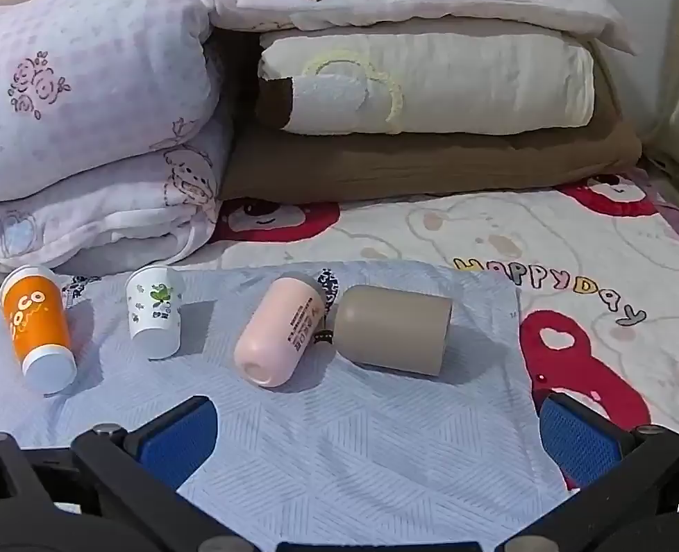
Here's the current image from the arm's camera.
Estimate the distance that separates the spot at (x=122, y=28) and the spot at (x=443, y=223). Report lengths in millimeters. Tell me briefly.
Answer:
Best guess: 490 millimeters.
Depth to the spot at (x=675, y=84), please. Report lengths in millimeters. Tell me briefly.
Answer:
Roughly 996 millimeters from the viewpoint.
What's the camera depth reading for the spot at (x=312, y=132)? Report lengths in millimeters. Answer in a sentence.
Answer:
The camera is 683 millimeters from the spot at (x=312, y=132).
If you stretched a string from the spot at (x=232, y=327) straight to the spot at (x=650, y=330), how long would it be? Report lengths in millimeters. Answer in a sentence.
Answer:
I get 492 millimeters.
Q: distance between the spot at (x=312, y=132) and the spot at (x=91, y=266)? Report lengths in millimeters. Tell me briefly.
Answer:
Roughly 347 millimeters.
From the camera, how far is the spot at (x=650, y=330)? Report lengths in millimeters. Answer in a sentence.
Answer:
It's roughly 541 millimeters from the lens.
